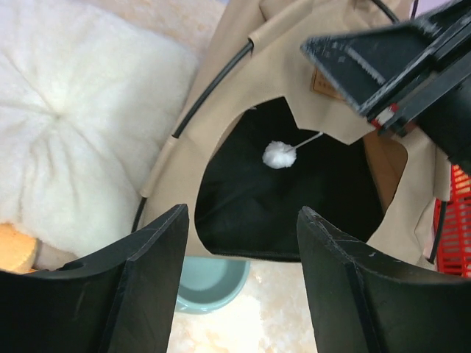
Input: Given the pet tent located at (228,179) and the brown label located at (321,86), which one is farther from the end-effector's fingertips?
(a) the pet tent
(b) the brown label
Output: (a) the pet tent
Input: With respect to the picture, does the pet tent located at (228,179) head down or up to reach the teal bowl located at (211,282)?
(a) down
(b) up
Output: (a) down
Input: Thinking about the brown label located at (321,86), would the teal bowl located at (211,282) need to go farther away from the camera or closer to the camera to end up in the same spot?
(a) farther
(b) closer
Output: (b) closer
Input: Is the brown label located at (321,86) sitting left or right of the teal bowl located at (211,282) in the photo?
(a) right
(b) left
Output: (a) right
